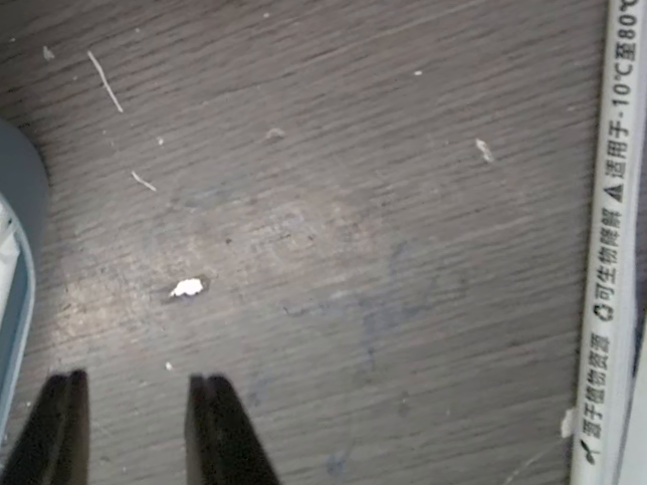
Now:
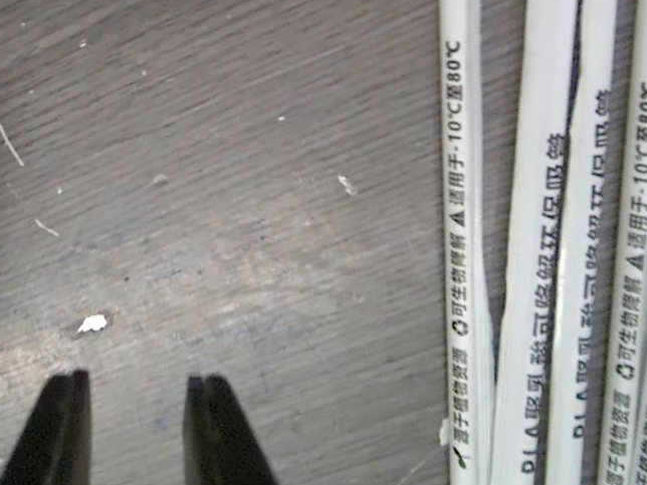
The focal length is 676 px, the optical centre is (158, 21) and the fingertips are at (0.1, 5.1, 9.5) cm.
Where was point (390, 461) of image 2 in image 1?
[504, 451]
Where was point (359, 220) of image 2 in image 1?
[495, 190]
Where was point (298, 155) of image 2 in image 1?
[434, 115]
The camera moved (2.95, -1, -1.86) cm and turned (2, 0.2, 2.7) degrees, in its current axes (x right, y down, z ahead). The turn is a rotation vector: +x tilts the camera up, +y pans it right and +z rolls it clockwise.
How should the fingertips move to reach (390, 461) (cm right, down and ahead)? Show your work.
Match in image 1: (504, 451)
Lens distortion: small
With the camera's turn undone = (504, 451) rotated by (-2, -0.2, -2.7) degrees = (530, 467)
Shift in x = 530 - 390 = 140 px
Pixels from centre = 530 - 158 = 372 px
Depth = (focal length · move right - pixels from centre · move ahead) / shift = (676 · 2.95 - 372 · (-1.86)) / 140 = (1994.2 - (-691.92)) / 140 = 2686.12 / 140 = 19.2 cm
Right of the camera ≈ 6.6 cm
Down from the camera ≈ 11.7 cm
From the fingertips = (right, down, depth) - fingertips = (6.6, 11.7, 19.2) - (0.1, 5.1, 9.5) = (6.5, 6.6, 9.7) cm
Is that point where the fingertips would close? no
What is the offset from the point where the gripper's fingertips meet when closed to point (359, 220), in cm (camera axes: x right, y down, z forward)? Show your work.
Match in image 1: (495, 190)
Lens distortion: small
With the camera's turn undone = (495, 190) rotated by (-2, -0.2, -2.7) degrees = (503, 199)
Shift in x = 503 - 359 = 144 px
Pixels from centre = 503 - 158 = 345 px
Depth = (focal length · move right - pixels from centre · move ahead) / shift = (676 · 2.95 - 345 · (-1.86)) / 144 = (1994.2 - (-641.7)) / 144 = 2635.9 / 144 = 18.3 cm
Right of the camera ≈ 5.4 cm
Down from the camera ≈ 5.1 cm
From the fingertips = (right, down, depth) - fingertips = (5.4, 5.1, 18.3) - (0.1, 5.1, 9.5) = (5.3, 0.0, 8.8) cm
Is that point where the fingertips would close? no
